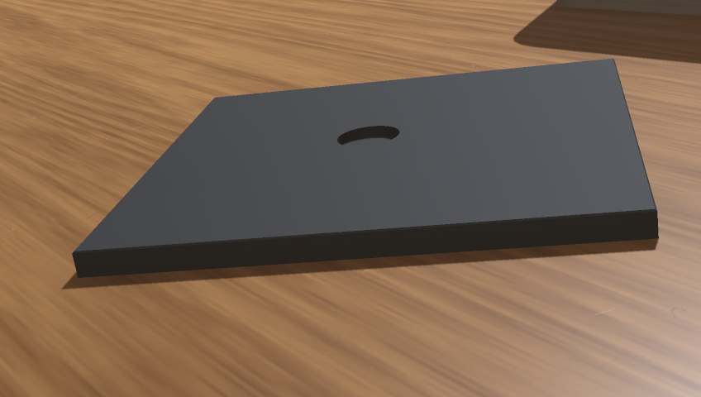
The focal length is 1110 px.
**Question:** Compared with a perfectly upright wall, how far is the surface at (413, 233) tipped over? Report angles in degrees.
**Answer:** 0°

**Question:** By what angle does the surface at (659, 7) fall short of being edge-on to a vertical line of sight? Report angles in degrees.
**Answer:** 0°

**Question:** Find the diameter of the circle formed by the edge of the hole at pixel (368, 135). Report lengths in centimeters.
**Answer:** 2 cm

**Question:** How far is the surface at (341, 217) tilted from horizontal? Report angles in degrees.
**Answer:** 0°

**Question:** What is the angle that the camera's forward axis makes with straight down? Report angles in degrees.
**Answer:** 70°

